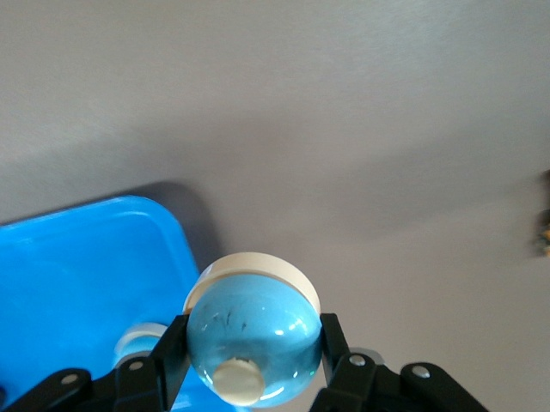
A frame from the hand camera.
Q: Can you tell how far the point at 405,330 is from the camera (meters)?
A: ~0.319 m
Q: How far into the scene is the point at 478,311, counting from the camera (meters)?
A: ~0.312 m
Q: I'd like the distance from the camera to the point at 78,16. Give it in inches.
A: ~9.1 in
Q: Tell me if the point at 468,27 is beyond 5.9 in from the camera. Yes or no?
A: yes
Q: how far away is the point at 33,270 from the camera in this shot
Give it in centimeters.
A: ~29.4 cm
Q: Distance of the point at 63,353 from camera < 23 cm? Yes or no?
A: no
